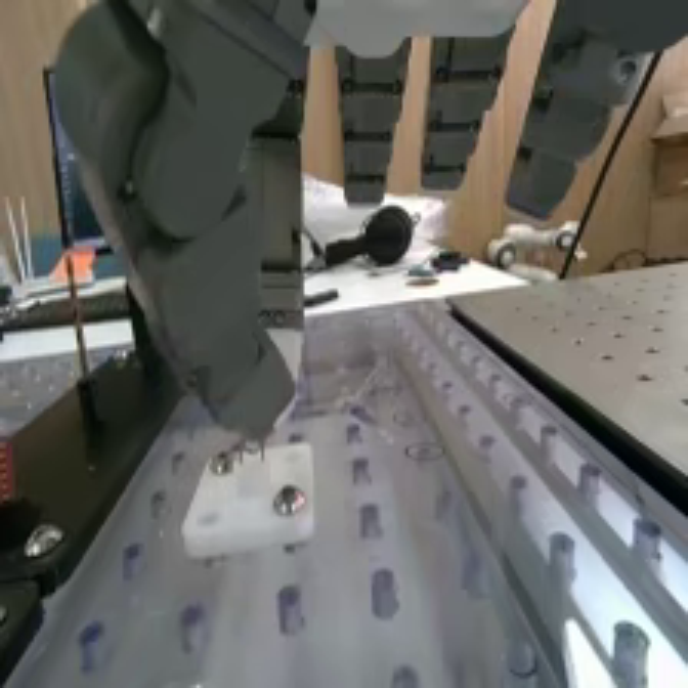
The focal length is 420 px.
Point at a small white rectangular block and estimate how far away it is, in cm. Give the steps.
Pixel: (247, 523)
Opposite edges: (192, 501), (312, 493)
Span in the image = sqrt((312 - 192)^2 + (501 - 493)^2) = 120 px
Real span ≈ 4.0 cm
Depth = focal length * real span / span in the image = 420 * 4.0 / 120 = 14.0 cm
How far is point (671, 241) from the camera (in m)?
2.718
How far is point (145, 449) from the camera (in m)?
0.184
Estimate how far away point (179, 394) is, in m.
0.232
